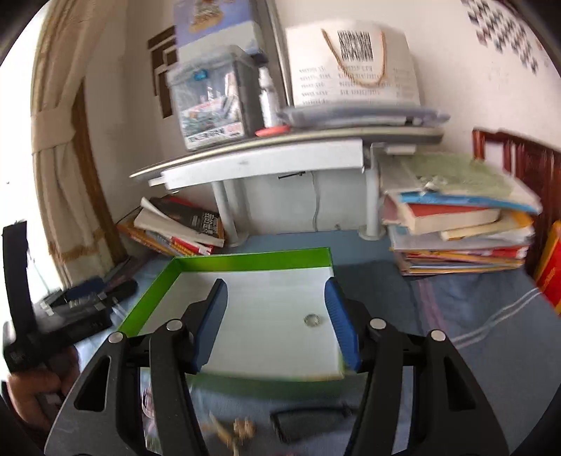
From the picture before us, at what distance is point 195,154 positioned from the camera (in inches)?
9.61

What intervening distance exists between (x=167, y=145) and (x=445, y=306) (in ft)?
2.41

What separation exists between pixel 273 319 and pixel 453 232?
0.951ft

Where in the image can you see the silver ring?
(312, 320)

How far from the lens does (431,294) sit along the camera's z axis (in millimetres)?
258

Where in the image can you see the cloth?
(473, 309)

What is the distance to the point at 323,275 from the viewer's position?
32.5 cm

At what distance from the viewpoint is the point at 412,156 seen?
0.34 meters

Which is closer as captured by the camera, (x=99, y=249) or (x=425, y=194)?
(x=425, y=194)

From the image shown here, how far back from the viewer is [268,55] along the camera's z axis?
36.8 cm

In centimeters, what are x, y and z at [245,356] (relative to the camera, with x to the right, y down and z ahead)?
(-4.1, 16.2, 23.6)

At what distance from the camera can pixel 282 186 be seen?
1.734ft

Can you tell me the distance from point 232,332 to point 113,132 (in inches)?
24.39

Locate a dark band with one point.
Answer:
(306, 409)

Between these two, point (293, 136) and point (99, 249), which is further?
point (99, 249)

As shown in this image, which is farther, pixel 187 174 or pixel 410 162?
pixel 410 162

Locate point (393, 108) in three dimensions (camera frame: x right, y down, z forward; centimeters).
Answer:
(13.8, -14.2, 20.2)

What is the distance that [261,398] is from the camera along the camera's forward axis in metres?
0.18

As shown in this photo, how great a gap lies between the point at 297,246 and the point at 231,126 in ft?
0.98

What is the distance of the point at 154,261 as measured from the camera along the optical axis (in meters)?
0.51
